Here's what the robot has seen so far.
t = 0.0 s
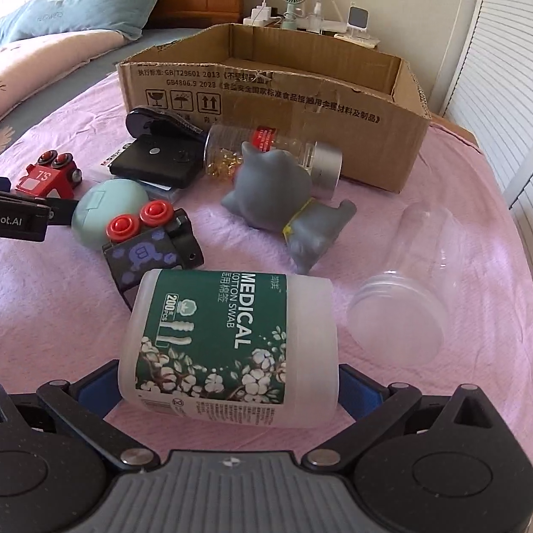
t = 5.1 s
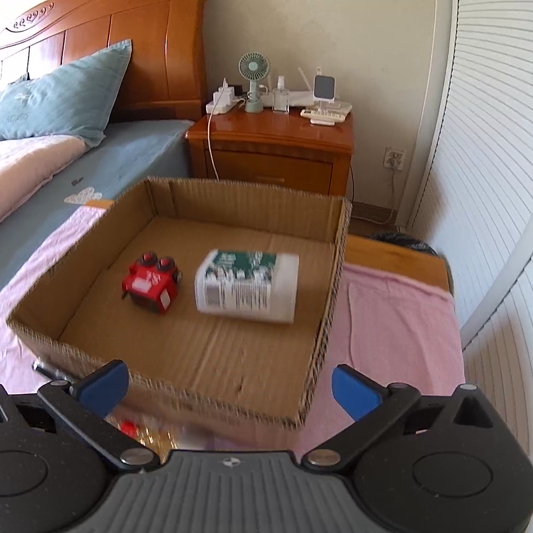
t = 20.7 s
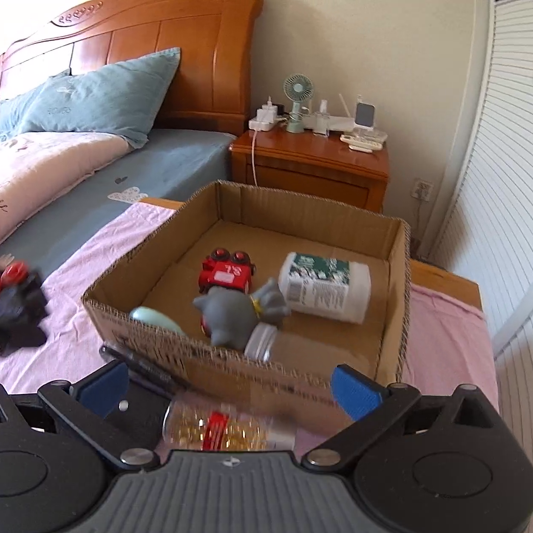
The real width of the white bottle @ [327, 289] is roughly 8 cm.
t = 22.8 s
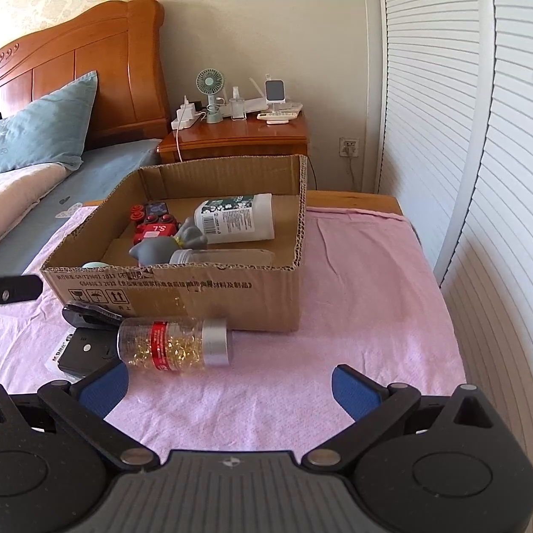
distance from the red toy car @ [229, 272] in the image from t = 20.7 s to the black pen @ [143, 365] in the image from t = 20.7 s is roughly 12 cm
